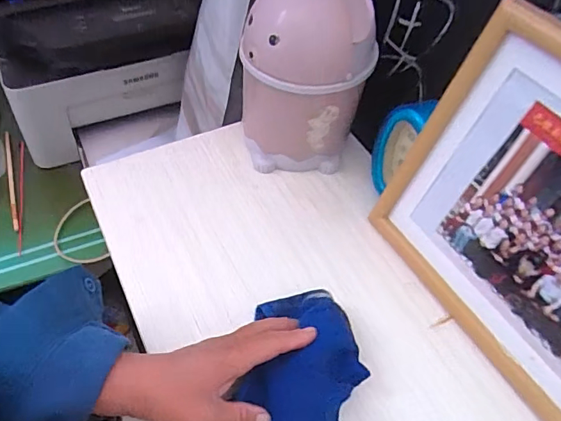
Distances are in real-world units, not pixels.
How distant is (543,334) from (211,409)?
273 mm

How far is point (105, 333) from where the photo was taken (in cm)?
33.7

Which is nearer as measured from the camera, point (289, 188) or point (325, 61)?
point (325, 61)

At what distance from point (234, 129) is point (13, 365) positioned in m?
0.406

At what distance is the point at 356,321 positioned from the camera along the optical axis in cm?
45.2

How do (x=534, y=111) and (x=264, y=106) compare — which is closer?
(x=534, y=111)

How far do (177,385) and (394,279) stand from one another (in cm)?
26.1

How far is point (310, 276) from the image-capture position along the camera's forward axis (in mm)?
482

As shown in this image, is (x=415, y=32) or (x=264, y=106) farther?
(x=264, y=106)

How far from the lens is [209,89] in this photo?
661 millimetres

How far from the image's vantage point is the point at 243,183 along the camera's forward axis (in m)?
0.555

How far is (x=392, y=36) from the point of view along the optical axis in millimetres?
555

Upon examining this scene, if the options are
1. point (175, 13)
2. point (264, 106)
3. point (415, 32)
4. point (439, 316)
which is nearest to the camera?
point (439, 316)

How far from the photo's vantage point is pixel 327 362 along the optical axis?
37.8 centimetres

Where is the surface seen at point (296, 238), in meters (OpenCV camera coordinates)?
(0.014, 0.030, 0.511)

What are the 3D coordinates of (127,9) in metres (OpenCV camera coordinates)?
(-0.217, -0.280, 0.673)

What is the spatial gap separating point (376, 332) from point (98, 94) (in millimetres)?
539

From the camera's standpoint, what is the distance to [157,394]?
0.313 meters

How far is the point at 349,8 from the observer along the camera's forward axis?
47.9 cm

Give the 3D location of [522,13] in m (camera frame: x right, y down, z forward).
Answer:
(0.166, -0.137, 0.389)

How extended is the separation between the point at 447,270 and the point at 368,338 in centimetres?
10.6

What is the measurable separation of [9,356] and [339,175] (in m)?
0.411

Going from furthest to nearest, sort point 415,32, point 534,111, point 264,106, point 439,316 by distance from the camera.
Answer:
point 264,106, point 415,32, point 439,316, point 534,111
